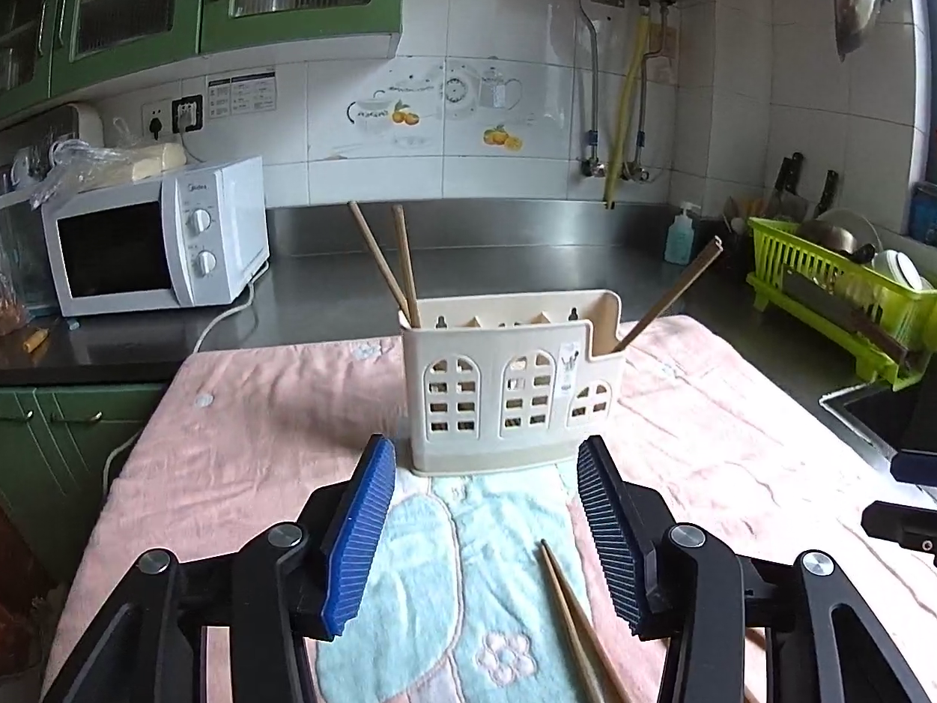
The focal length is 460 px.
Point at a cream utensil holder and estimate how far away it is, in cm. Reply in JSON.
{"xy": [512, 387], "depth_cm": 37.3}
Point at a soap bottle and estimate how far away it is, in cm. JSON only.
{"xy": [681, 233], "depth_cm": 110.0}
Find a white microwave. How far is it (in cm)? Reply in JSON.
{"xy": [160, 237], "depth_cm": 65.7}
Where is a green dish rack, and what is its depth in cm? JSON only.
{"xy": [857, 293], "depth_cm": 59.4}
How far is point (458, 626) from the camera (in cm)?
26.2
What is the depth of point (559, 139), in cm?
112.2
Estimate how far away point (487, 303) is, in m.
0.406
